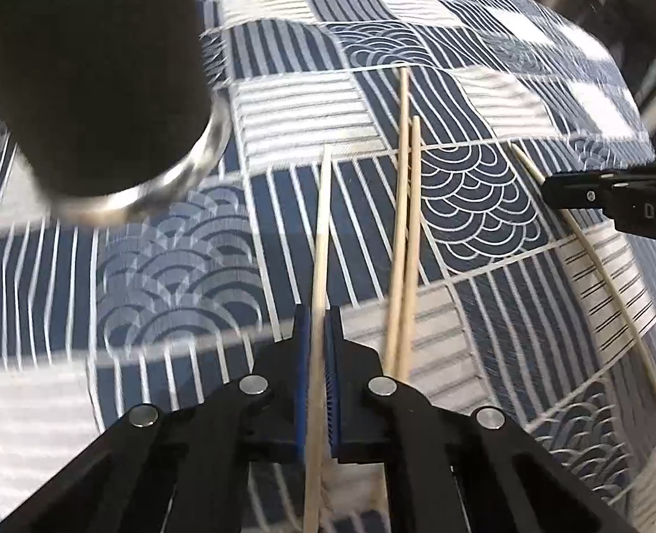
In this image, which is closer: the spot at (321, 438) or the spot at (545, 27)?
The spot at (321, 438) is nearer the lens.
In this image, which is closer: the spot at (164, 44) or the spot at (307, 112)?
The spot at (164, 44) is nearer the lens.
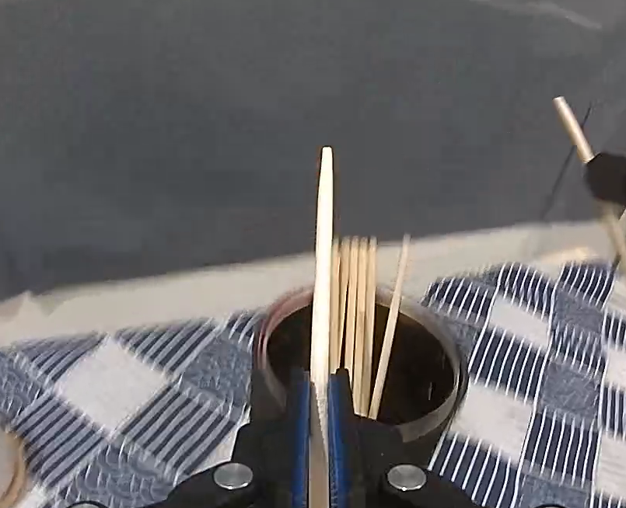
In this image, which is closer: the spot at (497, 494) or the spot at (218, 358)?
The spot at (497, 494) is nearer the lens.
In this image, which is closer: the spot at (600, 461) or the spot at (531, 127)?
The spot at (600, 461) is nearer the lens.
